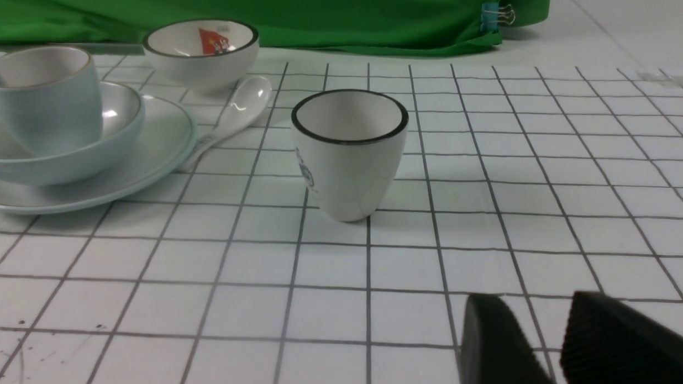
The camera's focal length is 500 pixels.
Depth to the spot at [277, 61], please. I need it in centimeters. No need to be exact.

Approximately 59 cm.

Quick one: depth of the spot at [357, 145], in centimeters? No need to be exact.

Approximately 30 cm.

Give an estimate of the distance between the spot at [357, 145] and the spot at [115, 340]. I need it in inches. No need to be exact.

Approximately 7 in.

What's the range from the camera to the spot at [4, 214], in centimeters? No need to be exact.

Approximately 36 cm.

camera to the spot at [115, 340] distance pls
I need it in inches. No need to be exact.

Approximately 11 in.

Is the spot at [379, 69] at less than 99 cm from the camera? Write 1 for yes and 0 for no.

1

